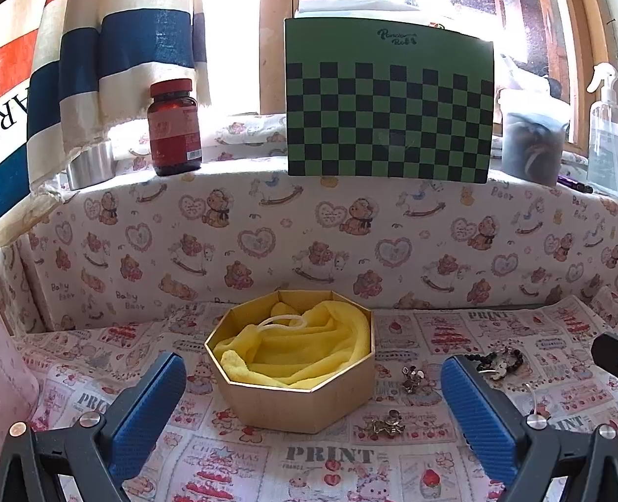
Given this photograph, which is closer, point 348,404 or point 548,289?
point 348,404

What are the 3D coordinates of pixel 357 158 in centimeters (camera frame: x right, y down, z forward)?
(3.8, -7.4, 23.2)

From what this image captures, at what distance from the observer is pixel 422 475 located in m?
0.134

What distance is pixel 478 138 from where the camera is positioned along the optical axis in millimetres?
216

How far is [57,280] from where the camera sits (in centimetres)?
31.4

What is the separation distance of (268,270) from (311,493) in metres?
0.214

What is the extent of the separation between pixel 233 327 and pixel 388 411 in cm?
14.3

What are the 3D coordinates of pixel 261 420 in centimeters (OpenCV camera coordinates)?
(-3.1, 10.9, 17.1)

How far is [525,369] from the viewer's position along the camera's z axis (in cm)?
20.3

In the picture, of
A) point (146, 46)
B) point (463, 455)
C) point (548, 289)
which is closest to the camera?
point (463, 455)

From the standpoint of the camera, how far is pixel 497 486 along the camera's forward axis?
114 millimetres

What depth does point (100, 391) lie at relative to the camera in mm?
187

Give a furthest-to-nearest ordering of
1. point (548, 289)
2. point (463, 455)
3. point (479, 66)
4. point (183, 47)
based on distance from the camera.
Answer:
point (548, 289) → point (183, 47) → point (479, 66) → point (463, 455)

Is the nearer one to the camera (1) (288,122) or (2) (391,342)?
(1) (288,122)

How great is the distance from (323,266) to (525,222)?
0.751ft

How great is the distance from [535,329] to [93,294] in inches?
21.29

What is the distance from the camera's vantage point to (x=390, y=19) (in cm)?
20.2

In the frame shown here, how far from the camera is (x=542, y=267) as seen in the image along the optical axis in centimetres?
28.5

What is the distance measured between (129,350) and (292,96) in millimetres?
285

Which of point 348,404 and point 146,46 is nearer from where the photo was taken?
point 348,404

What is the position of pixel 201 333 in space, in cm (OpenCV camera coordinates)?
(-10.6, 8.0, 27.6)

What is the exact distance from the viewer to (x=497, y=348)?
0.234 meters

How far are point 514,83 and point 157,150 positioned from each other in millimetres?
561
